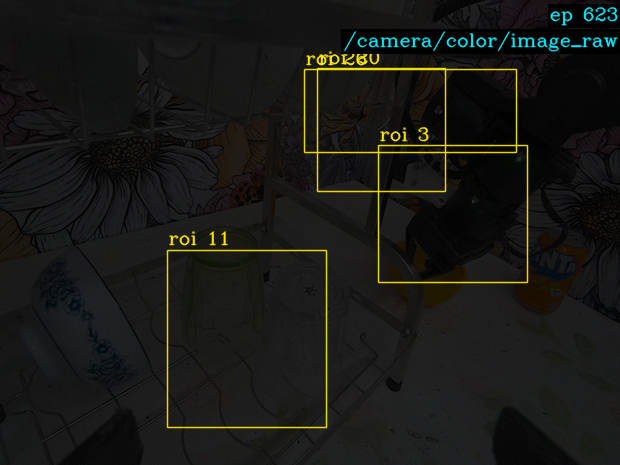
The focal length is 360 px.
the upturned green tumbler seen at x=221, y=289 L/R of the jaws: Left.
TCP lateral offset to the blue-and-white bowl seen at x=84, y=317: Left 16cm.
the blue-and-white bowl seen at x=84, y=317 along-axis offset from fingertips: 14cm.
